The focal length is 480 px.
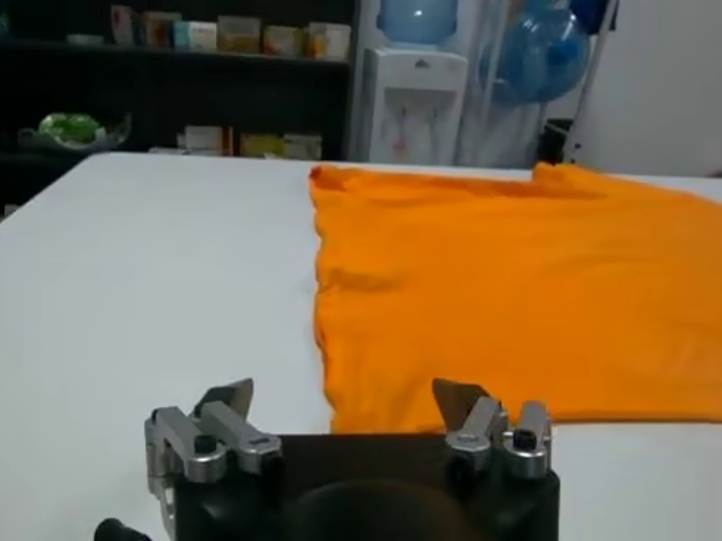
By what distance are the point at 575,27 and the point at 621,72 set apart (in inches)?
20.10

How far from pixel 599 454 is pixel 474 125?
6.435ft

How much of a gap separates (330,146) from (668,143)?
58.11 inches

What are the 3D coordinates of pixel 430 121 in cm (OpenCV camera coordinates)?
(23.1, -50.4, 165.8)

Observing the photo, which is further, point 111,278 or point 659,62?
point 659,62

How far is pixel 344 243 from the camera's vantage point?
44.9 centimetres

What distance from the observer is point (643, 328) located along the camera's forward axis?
1.199ft

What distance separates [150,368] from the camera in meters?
0.277

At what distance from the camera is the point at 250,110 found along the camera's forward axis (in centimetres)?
189.9

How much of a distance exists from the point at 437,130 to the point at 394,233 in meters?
1.295

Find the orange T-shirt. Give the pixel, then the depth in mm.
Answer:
(543, 294), 397 mm

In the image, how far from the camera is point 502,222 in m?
0.530

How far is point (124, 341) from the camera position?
295 millimetres

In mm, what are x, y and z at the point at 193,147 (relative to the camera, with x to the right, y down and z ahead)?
(-640, -467, 1801)

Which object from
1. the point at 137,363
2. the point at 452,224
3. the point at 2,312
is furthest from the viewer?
the point at 452,224

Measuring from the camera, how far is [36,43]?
1.496 metres

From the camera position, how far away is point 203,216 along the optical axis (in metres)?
0.477
